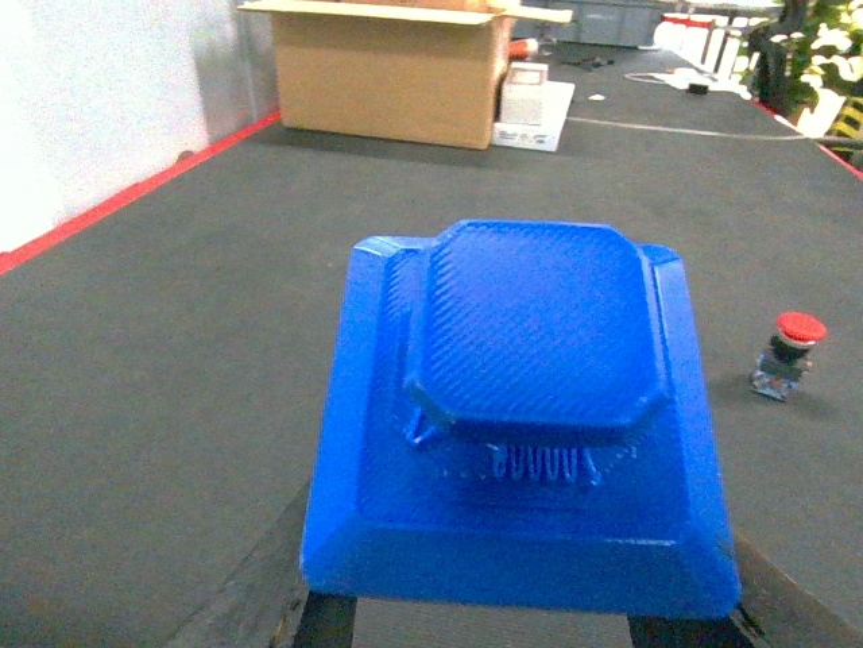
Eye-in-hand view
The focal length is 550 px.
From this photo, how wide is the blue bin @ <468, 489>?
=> Looks like 4.8 centimeters.
